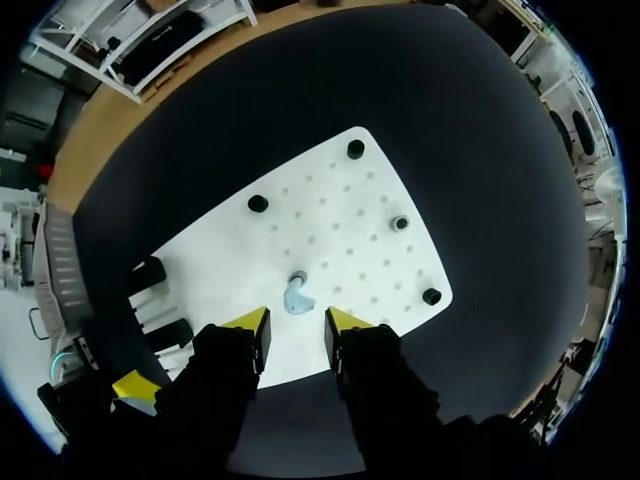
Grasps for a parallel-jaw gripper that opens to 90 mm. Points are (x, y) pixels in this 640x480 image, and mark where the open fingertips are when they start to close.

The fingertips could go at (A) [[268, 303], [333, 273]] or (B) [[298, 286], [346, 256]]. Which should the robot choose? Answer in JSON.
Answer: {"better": "A", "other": "finger_hits_object"}

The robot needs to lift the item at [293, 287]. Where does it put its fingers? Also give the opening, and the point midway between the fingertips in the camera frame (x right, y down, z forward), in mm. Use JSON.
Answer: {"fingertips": [[276, 303], [323, 275]], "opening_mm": 39, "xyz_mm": [-5, 39, 141]}

